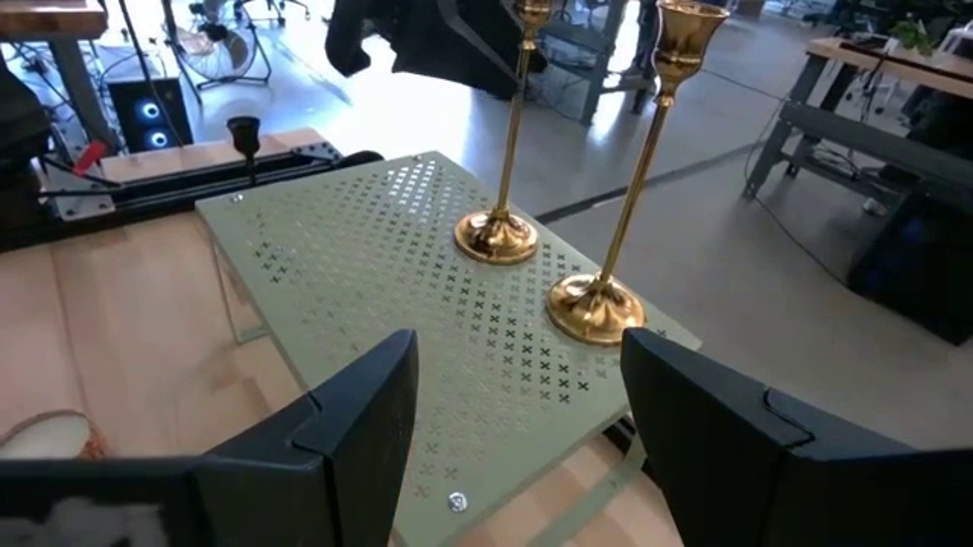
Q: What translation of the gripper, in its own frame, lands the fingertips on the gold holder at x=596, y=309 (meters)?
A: right 0.063, down 0.082 and forward 0.200
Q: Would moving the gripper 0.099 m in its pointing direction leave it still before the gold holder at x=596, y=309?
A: yes
